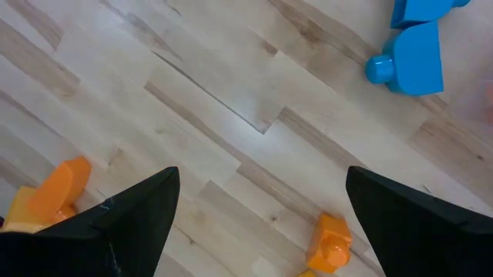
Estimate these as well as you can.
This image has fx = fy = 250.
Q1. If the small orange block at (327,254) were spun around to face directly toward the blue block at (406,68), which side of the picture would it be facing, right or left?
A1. Right.

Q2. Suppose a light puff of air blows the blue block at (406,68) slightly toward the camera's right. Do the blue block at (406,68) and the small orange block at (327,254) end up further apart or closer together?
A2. Further apart.

